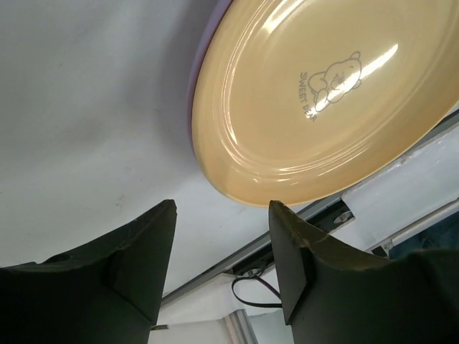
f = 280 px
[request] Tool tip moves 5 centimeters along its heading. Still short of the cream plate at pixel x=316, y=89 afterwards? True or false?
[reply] True.
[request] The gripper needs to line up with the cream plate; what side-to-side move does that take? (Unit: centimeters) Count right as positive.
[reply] +6.0
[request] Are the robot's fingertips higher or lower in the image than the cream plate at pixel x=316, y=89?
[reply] Lower.
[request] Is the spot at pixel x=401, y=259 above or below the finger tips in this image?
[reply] Below.
